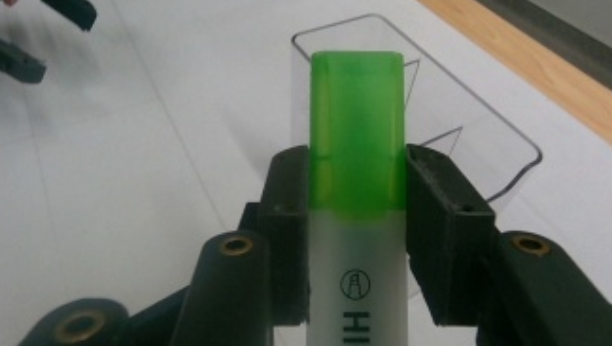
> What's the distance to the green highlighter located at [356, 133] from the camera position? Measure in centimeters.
9.2
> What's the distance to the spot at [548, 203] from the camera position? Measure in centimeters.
28.6
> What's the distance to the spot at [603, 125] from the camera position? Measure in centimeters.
35.7
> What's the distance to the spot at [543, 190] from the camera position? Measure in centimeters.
29.3
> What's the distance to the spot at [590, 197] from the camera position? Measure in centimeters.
29.1
